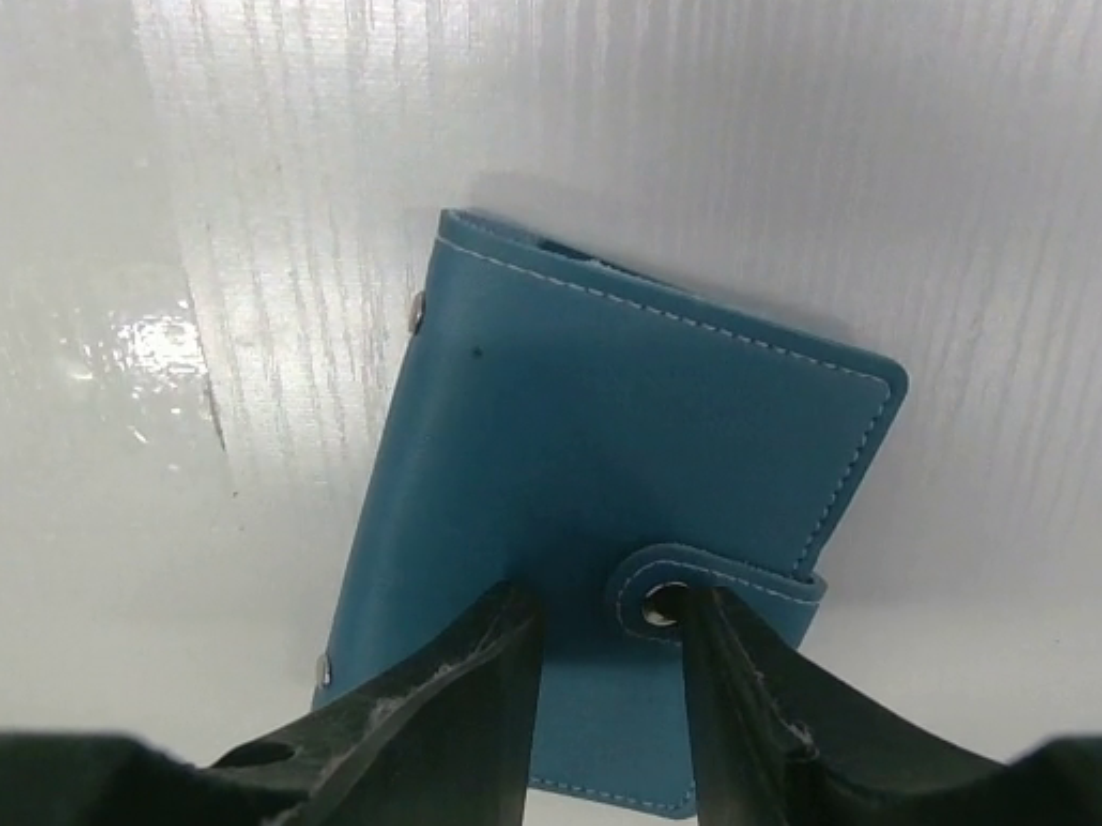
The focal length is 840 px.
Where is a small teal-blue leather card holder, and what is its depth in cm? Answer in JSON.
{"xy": [604, 437], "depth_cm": 14.0}
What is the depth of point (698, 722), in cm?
12.5
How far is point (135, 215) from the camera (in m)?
0.135
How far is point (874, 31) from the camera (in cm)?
13.5
